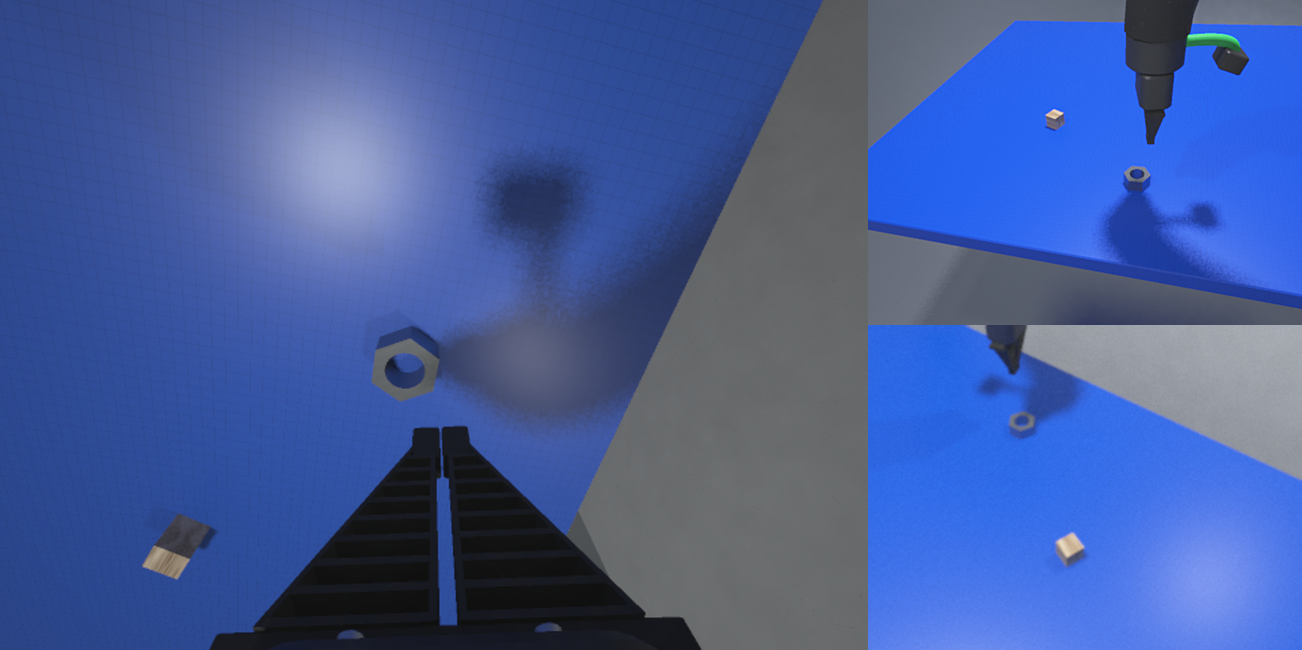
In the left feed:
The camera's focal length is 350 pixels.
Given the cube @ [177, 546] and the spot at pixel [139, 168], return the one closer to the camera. The spot at pixel [139, 168].
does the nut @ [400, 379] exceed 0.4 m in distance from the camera Nope.
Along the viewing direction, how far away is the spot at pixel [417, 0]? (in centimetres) 16.4 cm.
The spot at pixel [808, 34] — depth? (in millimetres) 522 mm.
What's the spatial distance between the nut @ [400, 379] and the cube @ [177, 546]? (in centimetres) 21.8 cm.
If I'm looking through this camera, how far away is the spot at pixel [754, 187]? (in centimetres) 56.3 cm.
